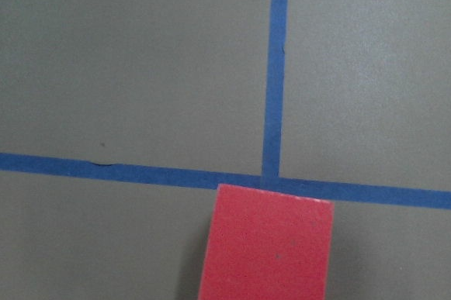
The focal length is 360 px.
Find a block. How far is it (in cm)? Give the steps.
Location: (267, 258)
Endpoints: (207, 245), (327, 265)
Apparent size = √((327 - 207)² + (265 - 245)²) = 122 px
True size ≈ 4.9 cm
Depth = focal length · true size / apparent size = 360 · 4.9 / 122 = 14.5 cm
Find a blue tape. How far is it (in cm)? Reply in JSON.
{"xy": [272, 140], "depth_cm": 20.5}
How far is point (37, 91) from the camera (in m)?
0.21
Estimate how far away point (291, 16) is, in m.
0.22
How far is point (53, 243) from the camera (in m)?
0.20
